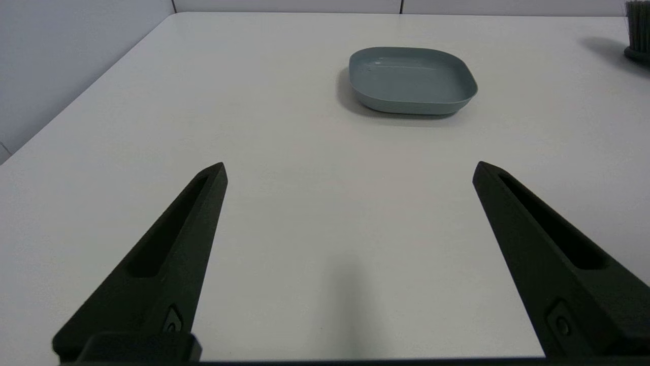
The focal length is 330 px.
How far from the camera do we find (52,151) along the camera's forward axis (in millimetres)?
298

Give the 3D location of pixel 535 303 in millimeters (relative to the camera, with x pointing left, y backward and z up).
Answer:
(-55, -86, -31)

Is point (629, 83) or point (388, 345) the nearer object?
point (388, 345)

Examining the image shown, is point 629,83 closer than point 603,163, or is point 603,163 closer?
point 603,163

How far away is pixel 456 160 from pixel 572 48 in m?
0.364

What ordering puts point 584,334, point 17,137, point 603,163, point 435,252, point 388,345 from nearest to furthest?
point 584,334 → point 388,345 → point 435,252 → point 603,163 → point 17,137

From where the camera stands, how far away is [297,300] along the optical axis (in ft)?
0.632

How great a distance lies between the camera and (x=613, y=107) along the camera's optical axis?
14.04 inches

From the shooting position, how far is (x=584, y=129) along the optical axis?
12.77 inches

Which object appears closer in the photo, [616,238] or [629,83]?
[616,238]

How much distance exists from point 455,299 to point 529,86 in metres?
0.319

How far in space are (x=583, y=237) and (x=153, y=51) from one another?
1.773ft

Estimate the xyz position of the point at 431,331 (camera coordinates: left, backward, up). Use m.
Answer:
(-0.056, -0.179, -0.079)

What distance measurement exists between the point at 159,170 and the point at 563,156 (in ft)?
1.169

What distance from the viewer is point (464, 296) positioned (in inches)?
7.66

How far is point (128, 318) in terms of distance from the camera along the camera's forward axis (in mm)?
63

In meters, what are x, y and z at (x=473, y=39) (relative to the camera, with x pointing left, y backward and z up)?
(-0.222, -0.503, 0.229)

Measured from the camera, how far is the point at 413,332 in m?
0.179

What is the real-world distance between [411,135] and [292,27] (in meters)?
0.340

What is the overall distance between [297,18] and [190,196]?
0.558 meters

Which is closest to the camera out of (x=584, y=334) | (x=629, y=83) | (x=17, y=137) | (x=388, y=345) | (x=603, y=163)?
(x=584, y=334)

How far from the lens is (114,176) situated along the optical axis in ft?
0.897

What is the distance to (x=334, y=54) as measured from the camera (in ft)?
1.506
